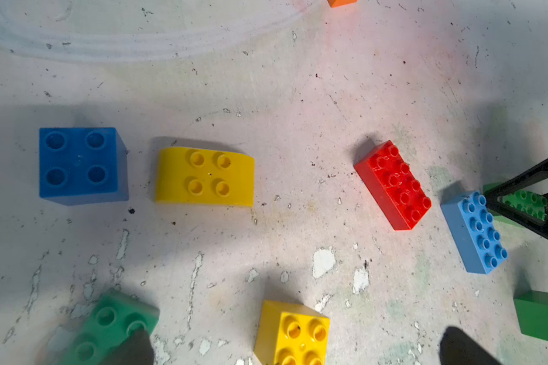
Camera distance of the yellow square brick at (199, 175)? 0.181 metres
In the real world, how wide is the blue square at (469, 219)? 0.036 metres
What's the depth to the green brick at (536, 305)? 0.272 metres
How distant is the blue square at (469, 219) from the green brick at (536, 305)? 0.104 metres
